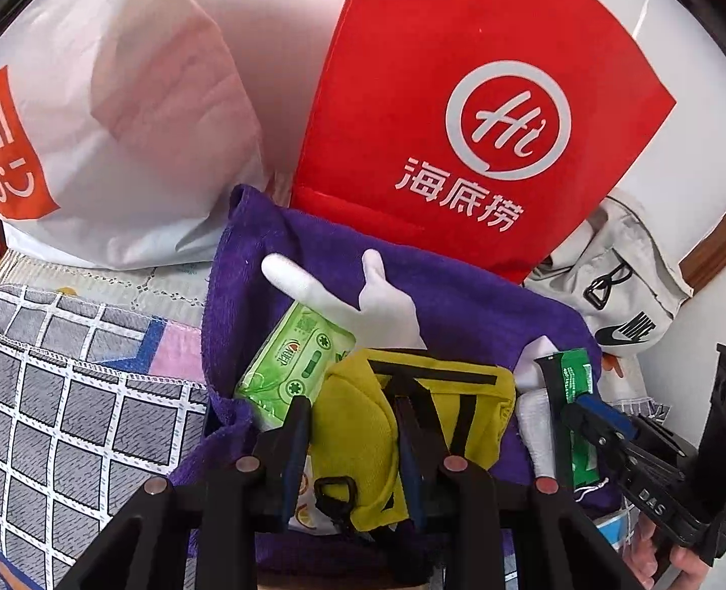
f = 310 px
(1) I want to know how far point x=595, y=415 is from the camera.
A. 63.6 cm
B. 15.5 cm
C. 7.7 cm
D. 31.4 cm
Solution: B. 15.5 cm
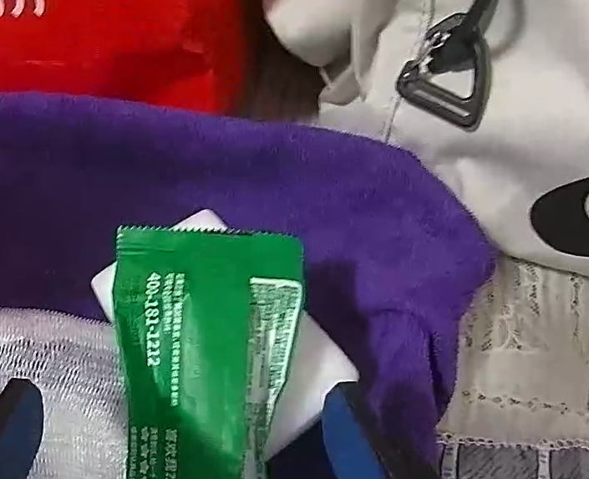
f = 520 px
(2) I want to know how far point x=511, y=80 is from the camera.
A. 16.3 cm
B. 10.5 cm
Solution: A. 16.3 cm
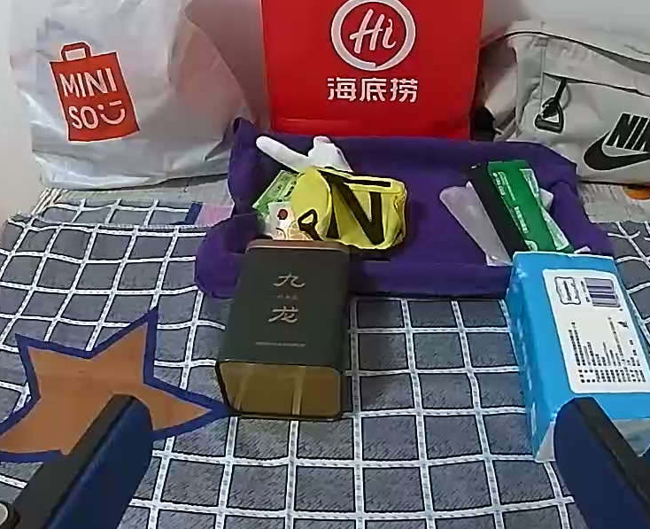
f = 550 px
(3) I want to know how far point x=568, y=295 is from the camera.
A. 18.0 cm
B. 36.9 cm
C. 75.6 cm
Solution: B. 36.9 cm
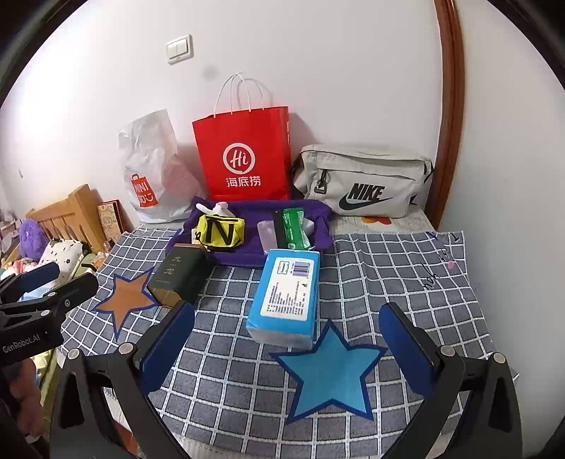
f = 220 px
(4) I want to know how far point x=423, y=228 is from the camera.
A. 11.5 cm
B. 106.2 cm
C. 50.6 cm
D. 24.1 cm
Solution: C. 50.6 cm
